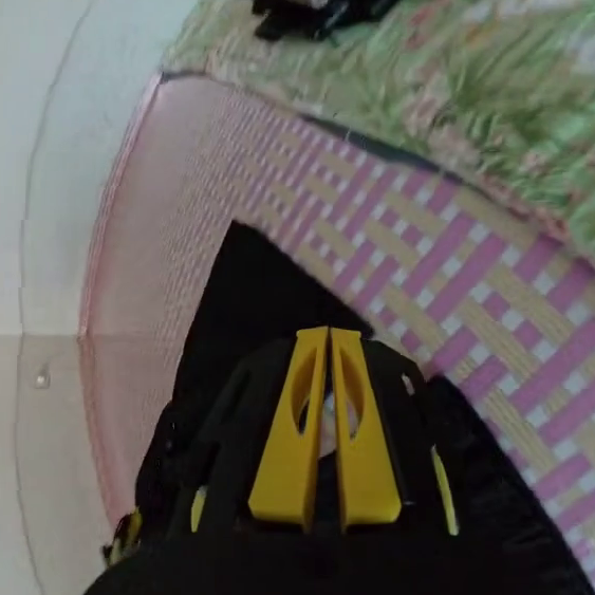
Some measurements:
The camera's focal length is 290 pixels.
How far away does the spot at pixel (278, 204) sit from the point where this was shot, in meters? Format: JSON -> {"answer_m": 0.293}
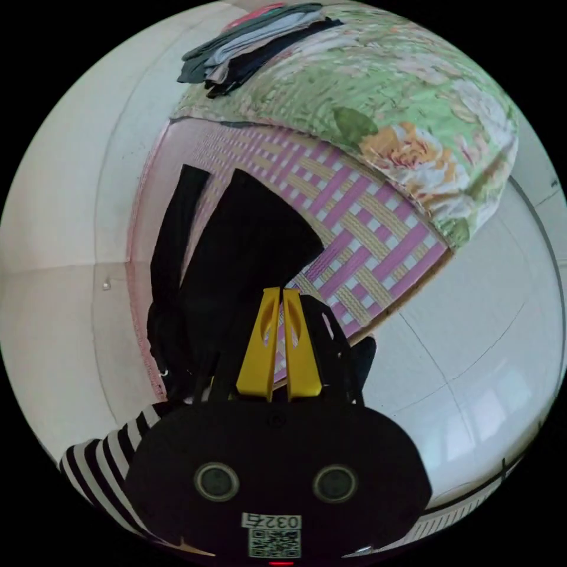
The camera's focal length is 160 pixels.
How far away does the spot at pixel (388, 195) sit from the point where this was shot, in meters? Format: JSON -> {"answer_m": 0.118}
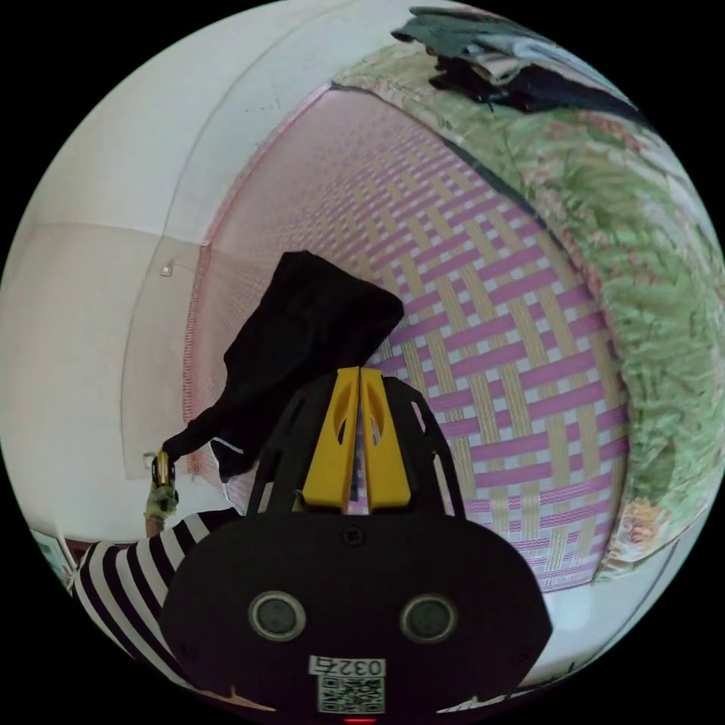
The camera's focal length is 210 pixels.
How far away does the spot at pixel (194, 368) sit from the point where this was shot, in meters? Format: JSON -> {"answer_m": 0.978}
